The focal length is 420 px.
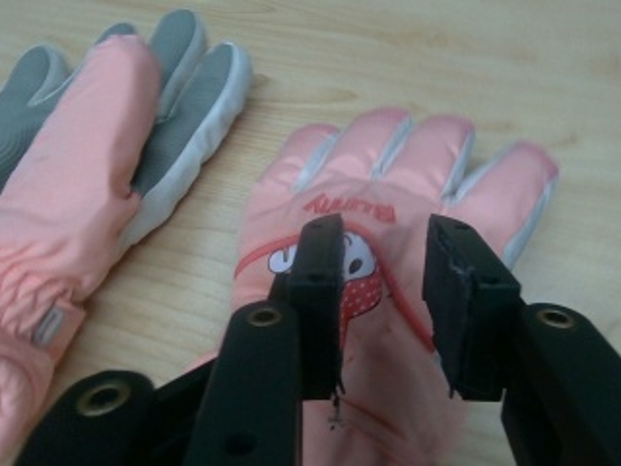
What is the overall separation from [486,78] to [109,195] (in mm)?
201

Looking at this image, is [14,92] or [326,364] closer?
[326,364]

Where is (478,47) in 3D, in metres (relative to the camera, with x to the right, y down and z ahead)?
(0.101, -0.111, 0.245)

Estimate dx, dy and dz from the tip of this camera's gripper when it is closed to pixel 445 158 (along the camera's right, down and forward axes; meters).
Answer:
(0.037, -0.037, 0.056)

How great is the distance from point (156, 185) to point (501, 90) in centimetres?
18.6

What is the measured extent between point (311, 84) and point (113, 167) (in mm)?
121

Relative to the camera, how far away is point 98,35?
26.3cm

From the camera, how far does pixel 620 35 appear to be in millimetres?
247

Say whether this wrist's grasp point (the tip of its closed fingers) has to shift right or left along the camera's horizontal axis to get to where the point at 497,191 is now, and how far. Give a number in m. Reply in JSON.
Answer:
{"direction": "right", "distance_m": 0.055}

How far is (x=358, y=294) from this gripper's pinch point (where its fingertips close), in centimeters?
1.7

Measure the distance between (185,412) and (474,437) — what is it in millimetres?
119

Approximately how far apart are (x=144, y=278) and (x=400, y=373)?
11.7 cm

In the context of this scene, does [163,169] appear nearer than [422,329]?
No

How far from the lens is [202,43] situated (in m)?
0.218

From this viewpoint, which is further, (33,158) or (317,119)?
(317,119)

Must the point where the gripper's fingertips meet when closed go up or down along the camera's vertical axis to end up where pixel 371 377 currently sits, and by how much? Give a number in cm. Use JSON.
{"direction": "down", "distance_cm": 3.2}

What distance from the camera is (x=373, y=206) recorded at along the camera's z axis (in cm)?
15.4

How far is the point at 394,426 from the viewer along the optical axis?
10.6cm

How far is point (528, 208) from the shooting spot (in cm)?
15.6

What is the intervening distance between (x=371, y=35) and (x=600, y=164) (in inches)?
5.82

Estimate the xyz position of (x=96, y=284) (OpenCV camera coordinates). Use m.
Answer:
(-0.080, 0.019, 0.164)

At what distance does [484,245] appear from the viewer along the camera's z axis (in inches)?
3.40

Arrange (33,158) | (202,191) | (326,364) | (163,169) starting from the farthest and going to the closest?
(202,191) > (163,169) > (33,158) > (326,364)

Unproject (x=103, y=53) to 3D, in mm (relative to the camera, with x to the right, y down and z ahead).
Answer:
(-79, -69, 167)

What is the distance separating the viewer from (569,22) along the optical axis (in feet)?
0.836

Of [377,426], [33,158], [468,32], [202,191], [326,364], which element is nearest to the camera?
[326,364]

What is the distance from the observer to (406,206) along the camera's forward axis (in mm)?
156
